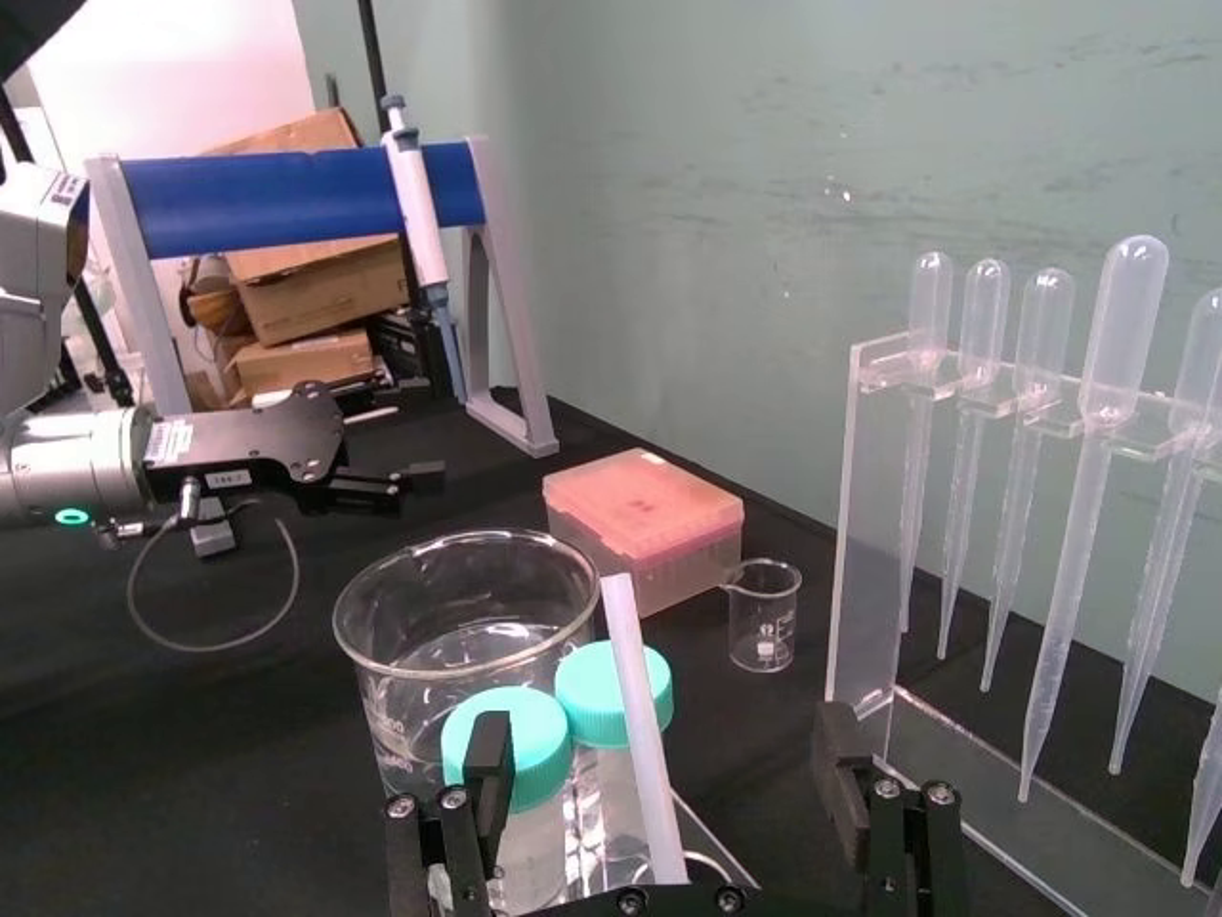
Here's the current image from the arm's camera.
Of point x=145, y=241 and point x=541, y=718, point x=541, y=718 is lower.
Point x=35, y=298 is twenty-two centimetres above the work surface.
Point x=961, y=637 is zero centimetres above the work surface.
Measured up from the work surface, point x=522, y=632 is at nine centimetres.
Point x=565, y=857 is eight centimetres above the work surface.
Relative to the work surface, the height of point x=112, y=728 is zero centimetres.
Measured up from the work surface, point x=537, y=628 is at nine centimetres.
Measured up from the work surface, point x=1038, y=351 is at twenty centimetres.
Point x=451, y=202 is twenty-two centimetres above the work surface.
